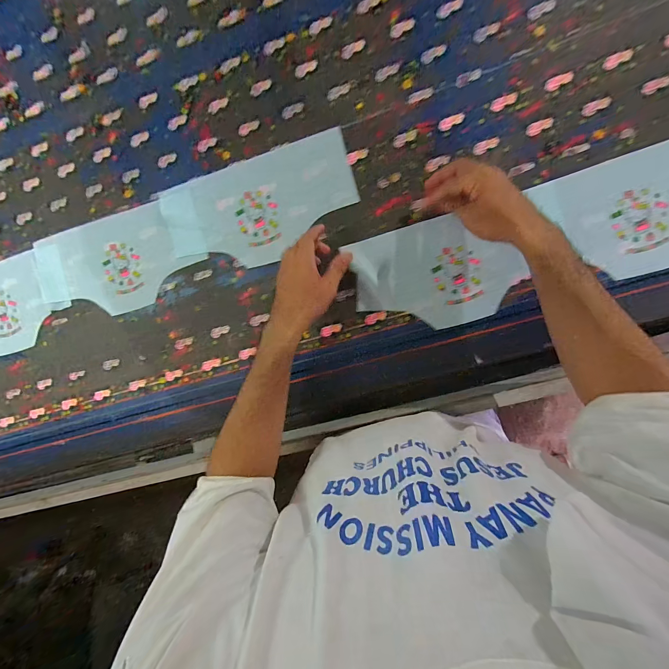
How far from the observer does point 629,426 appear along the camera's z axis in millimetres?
292

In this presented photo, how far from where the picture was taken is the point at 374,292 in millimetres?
509

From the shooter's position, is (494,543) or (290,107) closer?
(494,543)

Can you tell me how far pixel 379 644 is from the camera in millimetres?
179

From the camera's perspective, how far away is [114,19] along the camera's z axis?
21.29 inches

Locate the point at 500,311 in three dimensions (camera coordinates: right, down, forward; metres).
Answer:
(0.256, -0.036, 0.488)

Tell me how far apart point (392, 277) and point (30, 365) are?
723 mm

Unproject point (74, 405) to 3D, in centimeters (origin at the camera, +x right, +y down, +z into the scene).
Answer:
(-50.8, 13.9, 61.7)

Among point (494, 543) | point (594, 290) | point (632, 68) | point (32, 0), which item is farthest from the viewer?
point (32, 0)

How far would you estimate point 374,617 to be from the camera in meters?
0.194

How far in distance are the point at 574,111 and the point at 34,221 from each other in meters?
0.924

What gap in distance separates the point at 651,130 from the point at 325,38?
493mm

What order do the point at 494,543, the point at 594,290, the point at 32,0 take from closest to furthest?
the point at 494,543 → the point at 594,290 → the point at 32,0

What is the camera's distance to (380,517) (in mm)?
277

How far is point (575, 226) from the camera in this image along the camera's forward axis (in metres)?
0.468

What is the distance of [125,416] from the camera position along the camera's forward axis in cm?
60.6

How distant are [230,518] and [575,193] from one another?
615 millimetres

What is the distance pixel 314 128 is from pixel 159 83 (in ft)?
0.910

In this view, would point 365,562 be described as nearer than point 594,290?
Yes

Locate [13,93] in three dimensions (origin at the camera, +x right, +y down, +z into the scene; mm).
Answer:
(-585, -438, 576)

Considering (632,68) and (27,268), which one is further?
(27,268)

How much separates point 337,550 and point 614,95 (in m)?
0.682

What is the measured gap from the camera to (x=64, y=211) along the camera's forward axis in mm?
584
